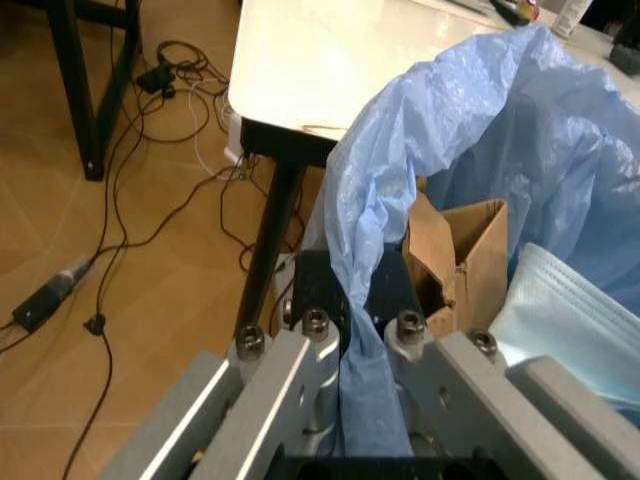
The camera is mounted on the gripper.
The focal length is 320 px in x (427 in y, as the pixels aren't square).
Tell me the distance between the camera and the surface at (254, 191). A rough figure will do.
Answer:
About 1.4 metres.
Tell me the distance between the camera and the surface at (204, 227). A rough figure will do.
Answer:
About 1.2 metres.
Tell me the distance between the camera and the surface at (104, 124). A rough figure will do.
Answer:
About 1.2 metres.
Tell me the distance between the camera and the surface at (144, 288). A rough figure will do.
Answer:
About 1.0 metres.
